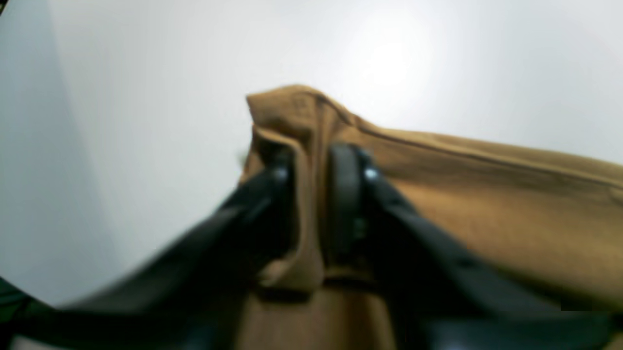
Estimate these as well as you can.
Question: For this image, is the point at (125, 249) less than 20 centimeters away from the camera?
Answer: Yes.

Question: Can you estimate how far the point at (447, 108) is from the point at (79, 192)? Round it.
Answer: approx 20 centimeters

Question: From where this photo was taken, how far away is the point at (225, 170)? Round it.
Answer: The camera is 13 centimeters from the point at (225, 170).

